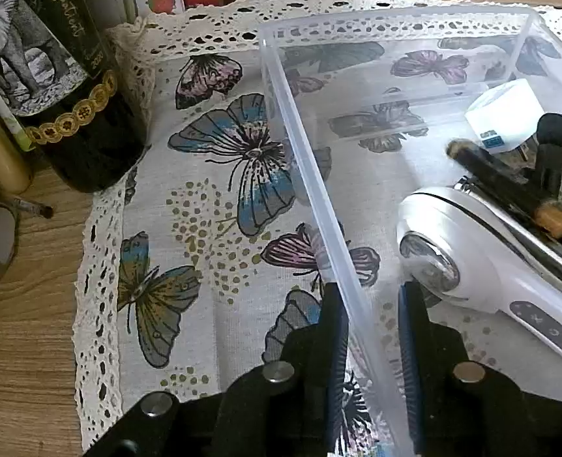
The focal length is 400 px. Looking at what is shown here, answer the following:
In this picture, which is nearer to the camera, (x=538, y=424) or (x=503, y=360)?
(x=538, y=424)

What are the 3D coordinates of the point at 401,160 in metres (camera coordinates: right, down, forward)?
(0.067, -0.038, 0.216)

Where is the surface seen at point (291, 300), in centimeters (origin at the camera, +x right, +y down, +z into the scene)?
(0.4, 3.3, 18.2)

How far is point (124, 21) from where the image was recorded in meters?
0.216

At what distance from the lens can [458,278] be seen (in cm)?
14.7

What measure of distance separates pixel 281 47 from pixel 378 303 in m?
0.127

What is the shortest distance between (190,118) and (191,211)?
68 millimetres

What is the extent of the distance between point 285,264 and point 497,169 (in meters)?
0.120

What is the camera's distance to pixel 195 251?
0.200 m

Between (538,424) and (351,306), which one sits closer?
(538,424)

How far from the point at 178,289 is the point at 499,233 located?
0.486 feet

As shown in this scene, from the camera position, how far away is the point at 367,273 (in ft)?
0.606

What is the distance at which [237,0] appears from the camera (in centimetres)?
22.7

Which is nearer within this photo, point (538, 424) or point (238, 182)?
point (538, 424)

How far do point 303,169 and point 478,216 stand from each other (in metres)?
0.075

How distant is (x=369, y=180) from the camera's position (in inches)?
8.27

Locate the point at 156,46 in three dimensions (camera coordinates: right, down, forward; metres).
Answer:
(-0.087, -0.114, 0.235)

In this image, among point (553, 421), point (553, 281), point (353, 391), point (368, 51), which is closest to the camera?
point (553, 421)

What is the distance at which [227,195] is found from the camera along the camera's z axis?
214 millimetres

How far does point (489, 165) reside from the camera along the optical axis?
18.8cm

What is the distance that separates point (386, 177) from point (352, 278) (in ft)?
0.380

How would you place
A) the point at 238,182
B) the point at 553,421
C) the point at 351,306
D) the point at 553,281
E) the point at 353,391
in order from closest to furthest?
the point at 553,421
the point at 351,306
the point at 553,281
the point at 353,391
the point at 238,182

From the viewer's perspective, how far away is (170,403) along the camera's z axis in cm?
7.5
